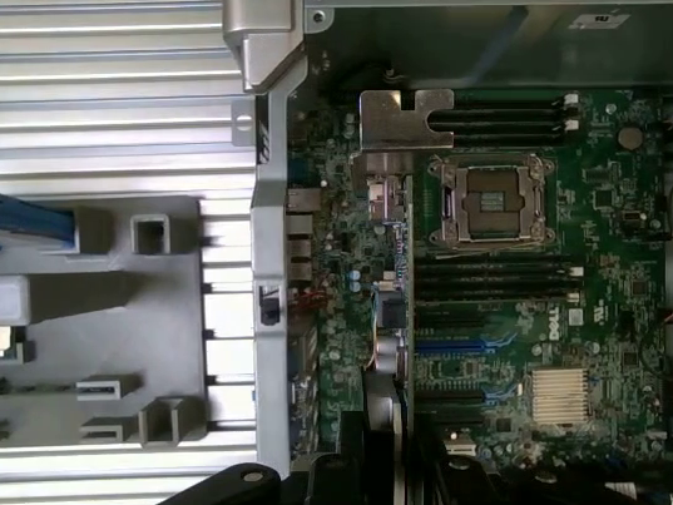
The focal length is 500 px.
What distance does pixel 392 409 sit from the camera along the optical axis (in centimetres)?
15.2

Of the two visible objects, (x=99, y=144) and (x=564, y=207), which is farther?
(x=99, y=144)

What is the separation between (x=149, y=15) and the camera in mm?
429

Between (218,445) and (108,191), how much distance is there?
236 mm

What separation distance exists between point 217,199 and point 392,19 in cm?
21.6

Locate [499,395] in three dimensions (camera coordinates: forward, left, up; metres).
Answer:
(0.391, -0.132, -0.116)

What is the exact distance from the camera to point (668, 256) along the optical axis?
1.300 feet

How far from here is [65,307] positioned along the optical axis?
32.5 centimetres

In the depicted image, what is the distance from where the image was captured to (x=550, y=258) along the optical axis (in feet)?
1.284

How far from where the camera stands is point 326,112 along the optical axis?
403mm

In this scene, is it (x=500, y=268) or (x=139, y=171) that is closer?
(x=500, y=268)

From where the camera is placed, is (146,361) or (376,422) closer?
(376,422)

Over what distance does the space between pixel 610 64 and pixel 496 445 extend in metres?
0.303

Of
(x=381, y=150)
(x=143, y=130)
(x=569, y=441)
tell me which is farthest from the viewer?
(x=143, y=130)

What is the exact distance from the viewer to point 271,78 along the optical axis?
0.260 meters

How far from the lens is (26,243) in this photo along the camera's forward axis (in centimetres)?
39.1

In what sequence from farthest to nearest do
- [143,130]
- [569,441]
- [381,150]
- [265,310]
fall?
[143,130], [569,441], [265,310], [381,150]

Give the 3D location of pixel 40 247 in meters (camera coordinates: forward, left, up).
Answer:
(0.408, 0.241, 0.004)

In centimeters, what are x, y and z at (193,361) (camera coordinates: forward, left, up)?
(41.8, 12.1, -9.2)

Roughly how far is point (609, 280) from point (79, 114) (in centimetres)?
46.3

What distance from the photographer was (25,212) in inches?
12.97

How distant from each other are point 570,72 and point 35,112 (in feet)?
1.425

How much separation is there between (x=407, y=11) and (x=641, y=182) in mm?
257
